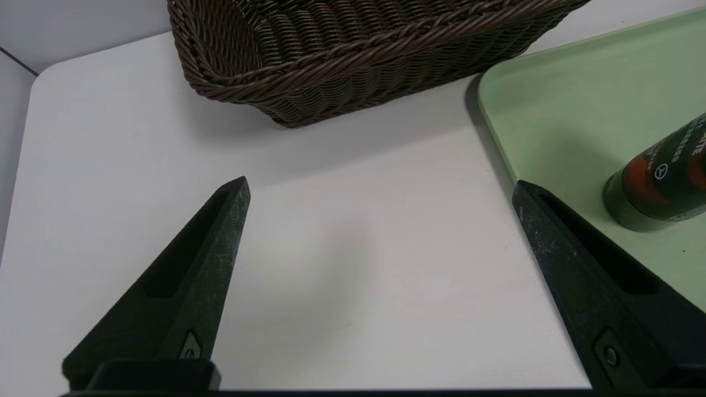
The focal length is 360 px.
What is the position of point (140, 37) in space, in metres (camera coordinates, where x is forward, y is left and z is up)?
(0.388, 0.234, 0.180)

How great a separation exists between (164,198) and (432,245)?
0.752 ft

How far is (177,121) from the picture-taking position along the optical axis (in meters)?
0.338

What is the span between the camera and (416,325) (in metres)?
0.242

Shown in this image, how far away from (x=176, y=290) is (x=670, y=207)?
0.254 m

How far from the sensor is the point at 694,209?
19.3 centimetres

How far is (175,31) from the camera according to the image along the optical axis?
231 mm

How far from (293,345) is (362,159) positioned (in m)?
0.152

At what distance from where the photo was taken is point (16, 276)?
0.297 m

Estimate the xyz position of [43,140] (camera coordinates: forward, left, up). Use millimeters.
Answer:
(352, 309, 61)

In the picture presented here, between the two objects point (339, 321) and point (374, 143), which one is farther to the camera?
point (374, 143)

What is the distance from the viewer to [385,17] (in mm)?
335

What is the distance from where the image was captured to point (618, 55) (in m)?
0.302

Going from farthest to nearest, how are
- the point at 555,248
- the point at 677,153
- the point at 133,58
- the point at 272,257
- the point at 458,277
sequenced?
the point at 133,58, the point at 272,257, the point at 458,277, the point at 677,153, the point at 555,248

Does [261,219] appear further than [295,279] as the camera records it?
Yes

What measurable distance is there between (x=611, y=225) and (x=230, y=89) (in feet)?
0.896

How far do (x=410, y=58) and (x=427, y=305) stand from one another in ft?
0.563

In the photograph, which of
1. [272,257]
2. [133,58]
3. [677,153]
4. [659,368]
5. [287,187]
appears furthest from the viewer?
[133,58]

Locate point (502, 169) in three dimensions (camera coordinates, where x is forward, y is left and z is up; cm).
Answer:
(27.8, -11.8, 2.5)

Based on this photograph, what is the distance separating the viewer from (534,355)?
0.226 metres

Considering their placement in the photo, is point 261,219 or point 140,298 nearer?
point 140,298

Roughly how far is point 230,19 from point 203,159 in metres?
0.124

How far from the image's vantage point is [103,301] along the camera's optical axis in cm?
27.8
